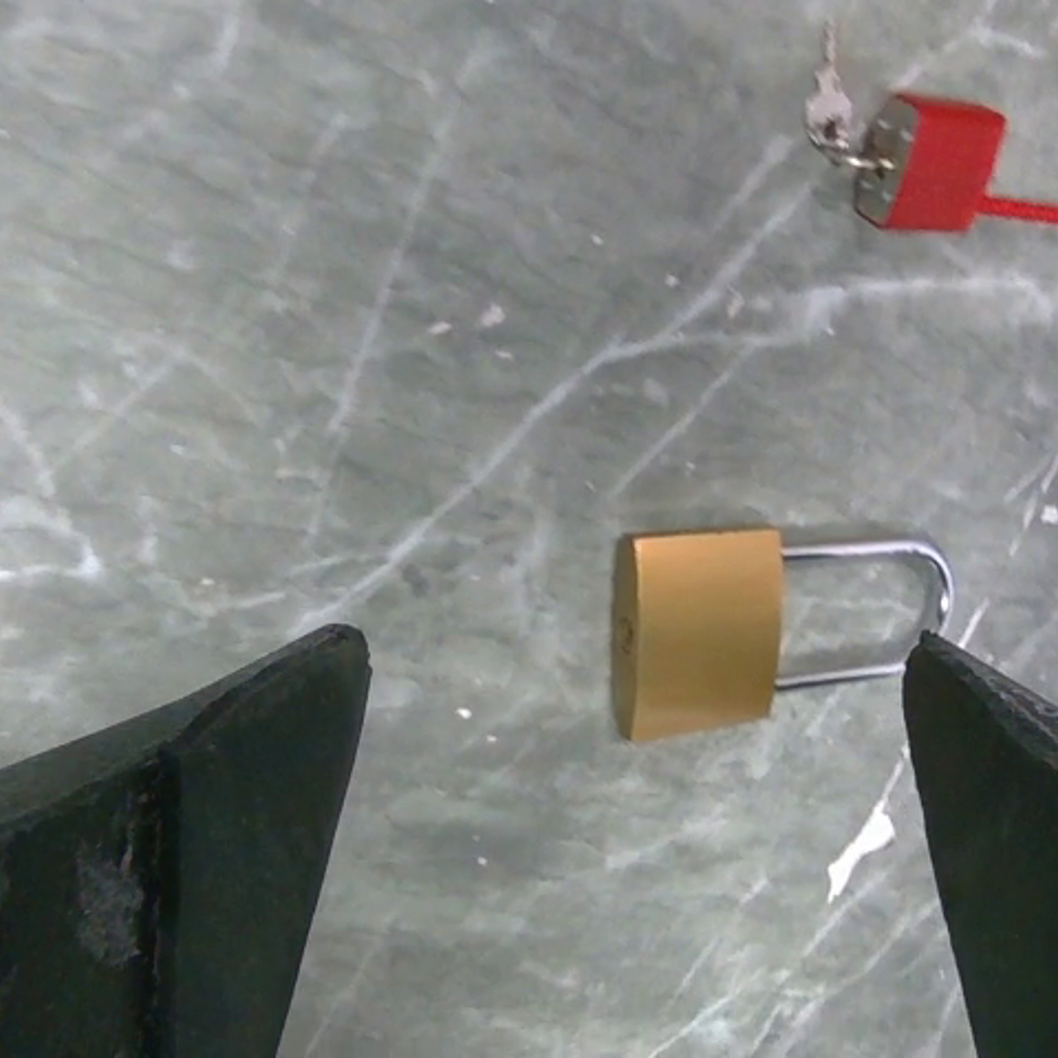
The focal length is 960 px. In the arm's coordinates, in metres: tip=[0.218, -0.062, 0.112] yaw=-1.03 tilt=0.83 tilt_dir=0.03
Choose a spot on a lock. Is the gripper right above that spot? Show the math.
Lock: pixel (697, 638)
Where the gripper would land: (455, 533)
Gap right in the image ≈ 0.060 m
Gap up in the image ≈ -0.030 m
Image right, in the arm's axes = (cos(yaw), sin(yaw)) = (cos(-1.03), sin(-1.03)) = (0.515, -0.857)
Image up, in the arm's axes = (-sin(yaw), cos(yaw)) = (0.857, 0.515)
Move = gap right * image right + gap up * image up = 0.060 * (0.515, -0.857) + (-0.030) * (0.857, 0.515) = (0.005, -0.067) m
Goal = tip + move = (0.218, -0.062) + (0.005, -0.067) = (0.223, -0.129) m
Distance to move = sqrt(0.005^2 + (-0.067)^2) = 0.067 m
Lined up (within 0.02 m)? 0.067 >= 0.02, so no
